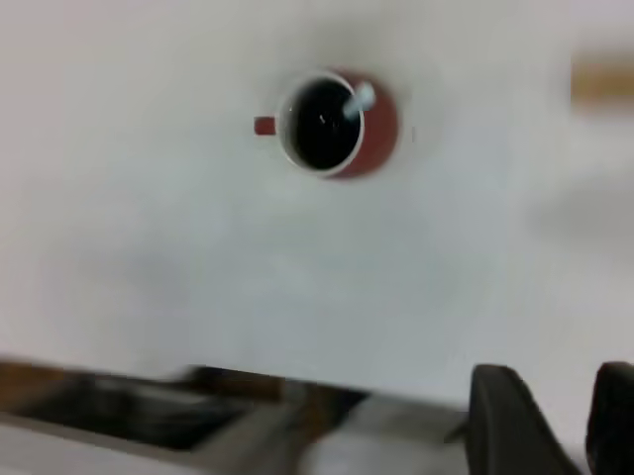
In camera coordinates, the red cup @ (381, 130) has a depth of 51.6 cm.
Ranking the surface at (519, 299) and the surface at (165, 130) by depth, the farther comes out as the surface at (165, 130).
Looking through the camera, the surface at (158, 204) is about 67.4 cm away.
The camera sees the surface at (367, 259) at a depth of 58.1 cm.
